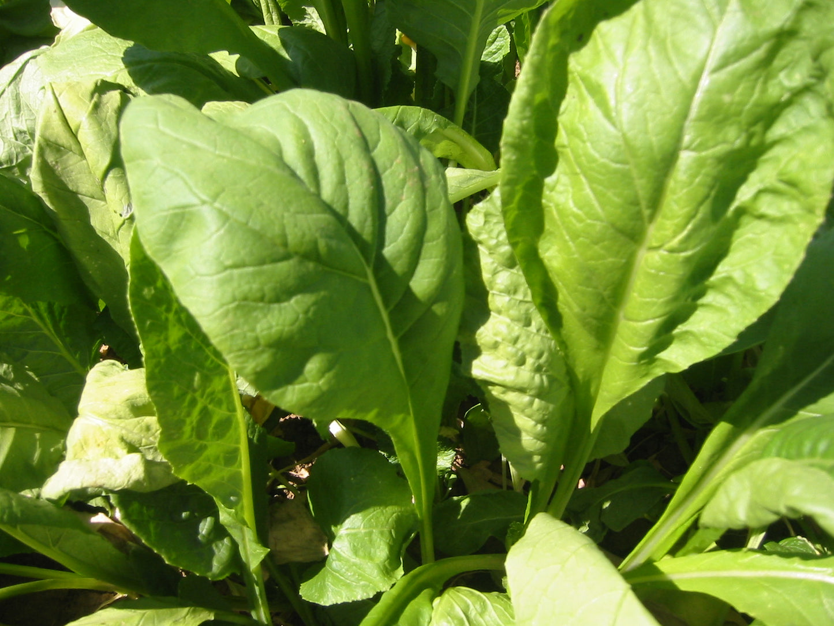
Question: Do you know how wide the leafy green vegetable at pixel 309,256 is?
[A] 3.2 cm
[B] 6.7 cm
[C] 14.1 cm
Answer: [C]

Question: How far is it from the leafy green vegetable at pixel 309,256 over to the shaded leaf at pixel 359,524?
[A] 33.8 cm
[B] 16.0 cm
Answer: [B]

